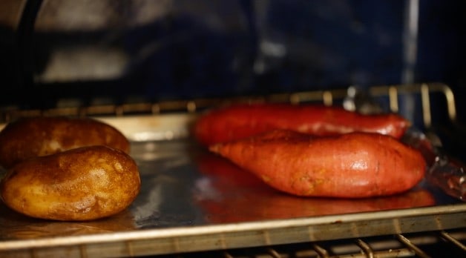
- What's the overall length of the orange sweet potato skin at pixel (x=328, y=162)?
A: 0.306 metres B: 0.175 metres
- B
